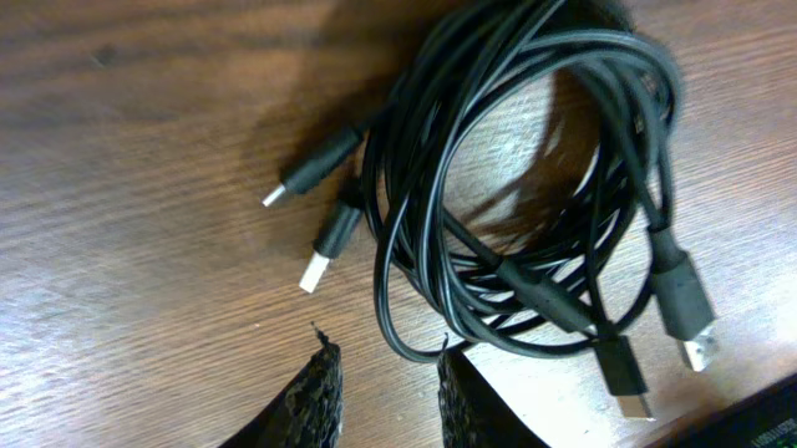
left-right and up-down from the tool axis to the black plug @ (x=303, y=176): left: 2.3 centimeters; up: 3.8 centimeters
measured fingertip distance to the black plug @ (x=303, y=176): 5.2 centimeters
